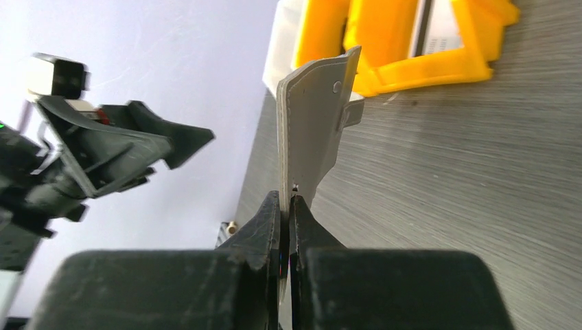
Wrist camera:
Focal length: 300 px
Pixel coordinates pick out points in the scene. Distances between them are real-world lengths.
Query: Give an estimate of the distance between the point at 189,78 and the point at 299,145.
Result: 663 mm.
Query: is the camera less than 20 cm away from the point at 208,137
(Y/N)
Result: N.
